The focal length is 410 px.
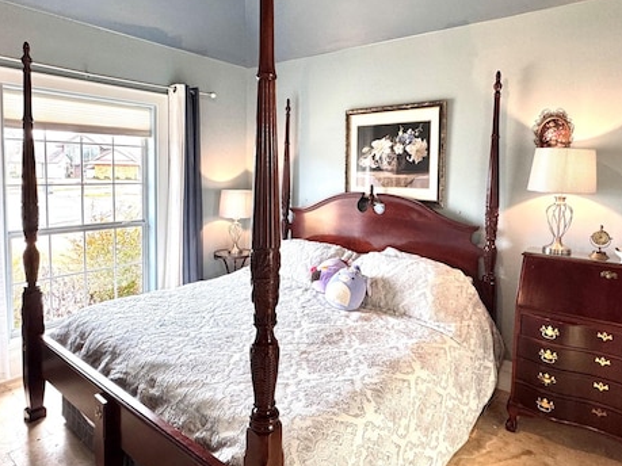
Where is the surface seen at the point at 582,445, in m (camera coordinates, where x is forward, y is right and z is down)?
(2.36, 1.50, 1.16)

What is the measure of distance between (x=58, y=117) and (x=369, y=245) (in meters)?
2.53

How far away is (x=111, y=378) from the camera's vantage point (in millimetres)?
1890

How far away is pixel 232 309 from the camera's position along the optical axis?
8.16 feet

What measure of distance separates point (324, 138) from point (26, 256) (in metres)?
2.38

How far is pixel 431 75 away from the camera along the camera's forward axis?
3.00m

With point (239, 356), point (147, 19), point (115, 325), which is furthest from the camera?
point (147, 19)

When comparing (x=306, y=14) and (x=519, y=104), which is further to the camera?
(x=306, y=14)

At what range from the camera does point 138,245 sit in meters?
3.71

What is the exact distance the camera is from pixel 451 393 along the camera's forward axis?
2.00 m

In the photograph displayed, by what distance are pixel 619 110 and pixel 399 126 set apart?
4.60 feet

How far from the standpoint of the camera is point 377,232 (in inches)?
127

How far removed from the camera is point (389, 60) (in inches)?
126

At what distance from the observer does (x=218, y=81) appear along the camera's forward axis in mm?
3948

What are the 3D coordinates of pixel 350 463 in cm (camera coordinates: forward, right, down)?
(142, 13, 75)

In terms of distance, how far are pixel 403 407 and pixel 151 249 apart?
276 centimetres

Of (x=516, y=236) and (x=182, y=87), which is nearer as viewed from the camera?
(x=516, y=236)

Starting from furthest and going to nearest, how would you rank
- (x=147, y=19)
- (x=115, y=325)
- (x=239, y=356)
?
(x=147, y=19), (x=115, y=325), (x=239, y=356)

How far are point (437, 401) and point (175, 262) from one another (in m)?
2.60

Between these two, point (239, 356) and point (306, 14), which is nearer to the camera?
point (239, 356)

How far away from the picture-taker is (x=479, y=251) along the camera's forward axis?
2775 millimetres

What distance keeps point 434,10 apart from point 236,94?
213 cm

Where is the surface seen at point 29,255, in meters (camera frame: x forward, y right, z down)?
(2.39, -1.60, 0.12)
